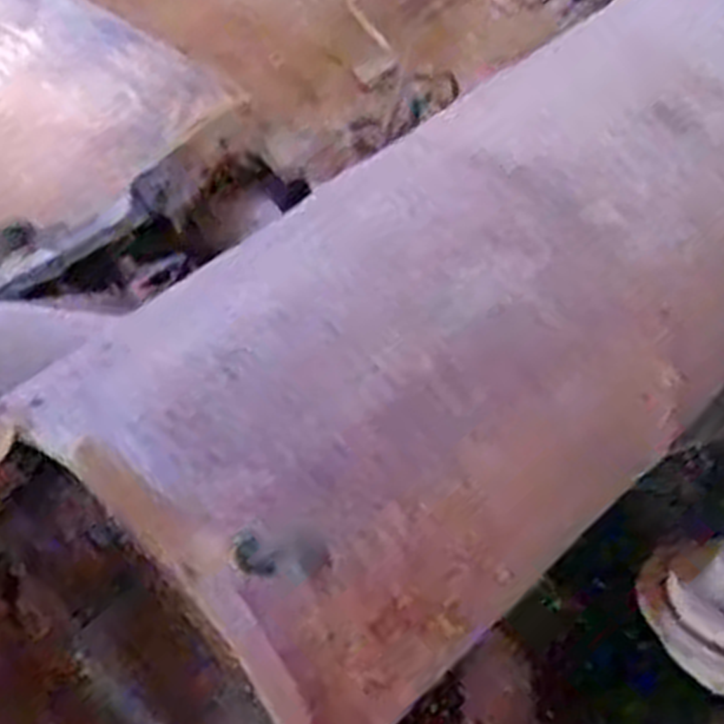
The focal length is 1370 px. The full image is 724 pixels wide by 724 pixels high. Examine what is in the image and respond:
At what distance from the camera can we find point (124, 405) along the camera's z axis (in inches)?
17.61

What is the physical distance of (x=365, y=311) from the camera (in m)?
0.47

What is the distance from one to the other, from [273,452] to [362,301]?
0.236 feet

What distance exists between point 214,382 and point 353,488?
0.06 meters

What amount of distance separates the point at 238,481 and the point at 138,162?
1.06 metres

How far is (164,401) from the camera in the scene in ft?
1.46

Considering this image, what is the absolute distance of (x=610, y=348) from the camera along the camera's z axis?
1.647 ft

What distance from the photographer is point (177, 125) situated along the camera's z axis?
4.711ft

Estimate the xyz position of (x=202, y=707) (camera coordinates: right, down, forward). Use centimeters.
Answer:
(-5.6, 12.1, 49.6)

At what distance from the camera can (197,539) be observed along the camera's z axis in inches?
15.75

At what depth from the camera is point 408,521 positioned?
0.44 metres

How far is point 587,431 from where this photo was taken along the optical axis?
488 mm

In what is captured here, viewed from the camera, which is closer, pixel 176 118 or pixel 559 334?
pixel 559 334

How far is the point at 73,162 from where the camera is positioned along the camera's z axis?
1451 millimetres

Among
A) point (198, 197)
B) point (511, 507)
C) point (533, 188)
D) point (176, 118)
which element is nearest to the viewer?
point (511, 507)

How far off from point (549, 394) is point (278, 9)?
1353mm

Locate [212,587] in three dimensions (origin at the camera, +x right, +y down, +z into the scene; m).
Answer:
(-0.043, 0.065, 0.403)

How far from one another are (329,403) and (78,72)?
116.7cm

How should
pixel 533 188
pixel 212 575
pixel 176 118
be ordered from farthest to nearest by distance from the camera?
pixel 176 118, pixel 533 188, pixel 212 575

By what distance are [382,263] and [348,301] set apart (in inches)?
0.90

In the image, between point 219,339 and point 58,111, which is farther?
point 58,111

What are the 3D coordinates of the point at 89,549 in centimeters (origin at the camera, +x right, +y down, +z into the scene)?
(-8.9, 6.1, 45.9)

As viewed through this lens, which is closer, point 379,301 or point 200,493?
point 200,493
